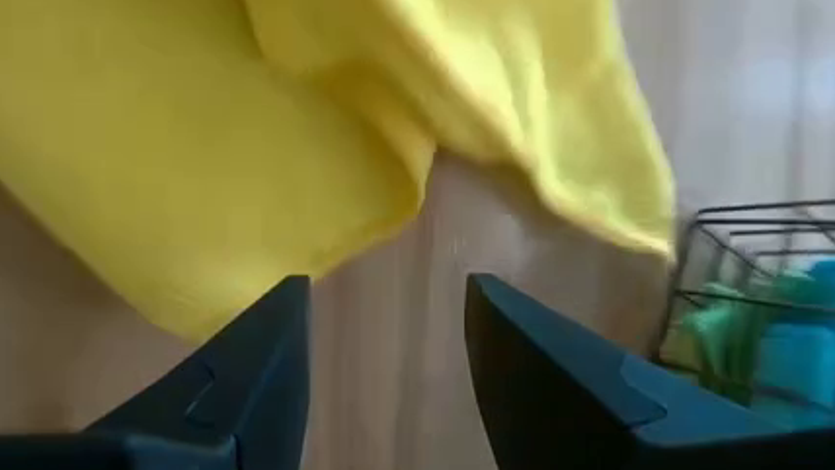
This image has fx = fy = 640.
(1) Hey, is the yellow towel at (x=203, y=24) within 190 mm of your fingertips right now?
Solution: Yes.
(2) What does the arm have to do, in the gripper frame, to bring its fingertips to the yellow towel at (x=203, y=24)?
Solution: 40 mm left / 41 mm up / 54 mm forward.
